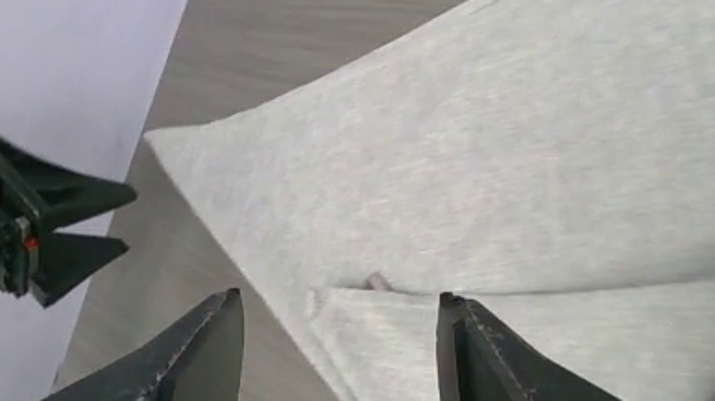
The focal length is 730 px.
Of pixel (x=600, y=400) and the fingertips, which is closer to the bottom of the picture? pixel (x=600, y=400)
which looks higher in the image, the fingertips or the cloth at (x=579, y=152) the cloth at (x=579, y=152)
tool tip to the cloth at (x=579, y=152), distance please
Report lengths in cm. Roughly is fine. 26 centimetres
